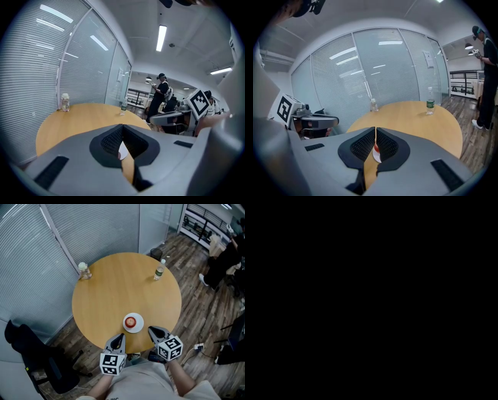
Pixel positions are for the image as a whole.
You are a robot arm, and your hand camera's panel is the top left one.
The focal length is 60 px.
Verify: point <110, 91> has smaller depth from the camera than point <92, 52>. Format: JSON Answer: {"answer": false}
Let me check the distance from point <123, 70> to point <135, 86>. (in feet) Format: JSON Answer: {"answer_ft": 8.9}
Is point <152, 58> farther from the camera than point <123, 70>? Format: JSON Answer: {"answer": true}
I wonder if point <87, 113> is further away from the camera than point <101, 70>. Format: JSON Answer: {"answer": false}
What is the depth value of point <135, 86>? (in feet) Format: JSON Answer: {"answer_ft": 15.3}
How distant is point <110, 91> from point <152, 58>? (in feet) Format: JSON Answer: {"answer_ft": 10.6}
